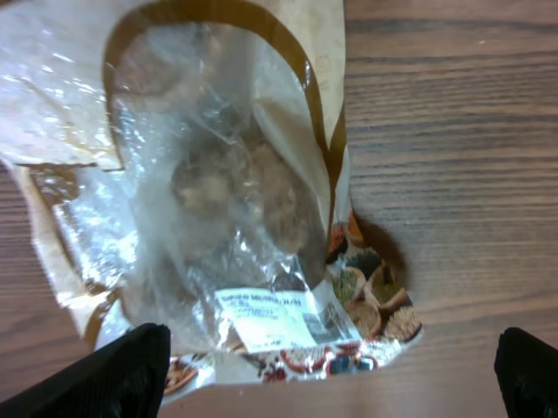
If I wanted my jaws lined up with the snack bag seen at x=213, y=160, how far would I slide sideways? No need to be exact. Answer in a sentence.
That's 39 mm left.
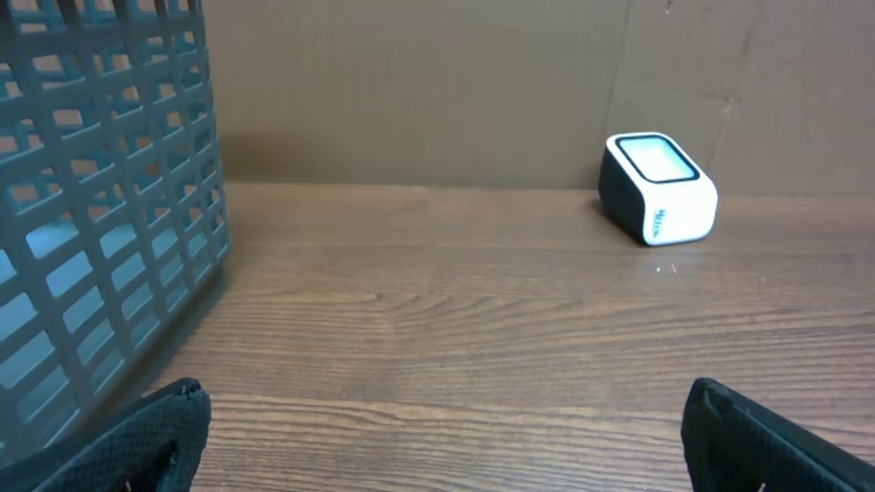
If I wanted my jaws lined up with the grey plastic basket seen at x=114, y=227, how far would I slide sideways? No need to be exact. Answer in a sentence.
That's 181 mm left.
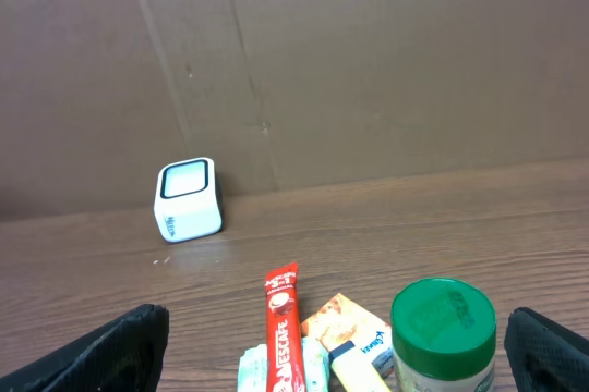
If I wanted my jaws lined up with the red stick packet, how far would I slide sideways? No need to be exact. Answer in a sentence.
That's 42 mm left.
